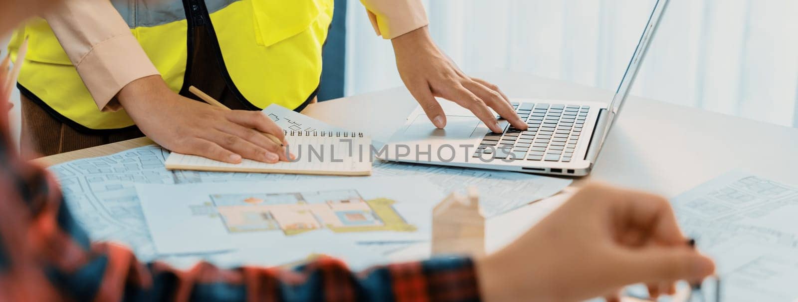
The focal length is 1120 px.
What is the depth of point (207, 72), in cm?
143.5
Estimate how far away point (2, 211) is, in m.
0.707
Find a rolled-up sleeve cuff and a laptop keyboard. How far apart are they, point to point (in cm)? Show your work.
Rolled-up sleeve cuff: pixel (113, 69), depth ~ 130.7 cm
Laptop keyboard: pixel (539, 134), depth ~ 131.9 cm
Difference in the image plane ~ 50.3 cm
Depth difference = 131.9 - 130.7 = 1.2 cm
Straight-line distance = sqrt(difference in the image plane**2 + depth difference**2) = sqrt(50.3**2 + 1.2**2) = 50.3 cm
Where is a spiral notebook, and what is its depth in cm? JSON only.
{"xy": [306, 153], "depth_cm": 127.3}
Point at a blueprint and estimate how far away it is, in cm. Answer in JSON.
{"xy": [146, 165], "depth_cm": 124.8}
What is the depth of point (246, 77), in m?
1.438
